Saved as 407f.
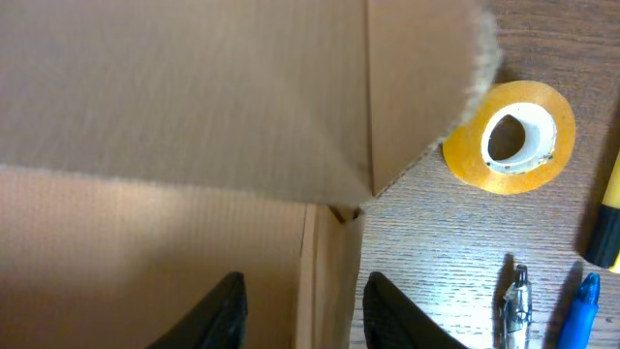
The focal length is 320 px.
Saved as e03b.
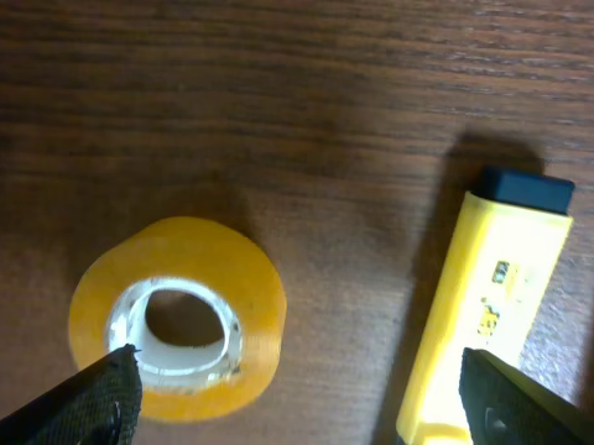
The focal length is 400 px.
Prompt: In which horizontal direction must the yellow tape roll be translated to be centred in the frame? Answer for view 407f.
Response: left

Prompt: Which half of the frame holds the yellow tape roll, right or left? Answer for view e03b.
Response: left

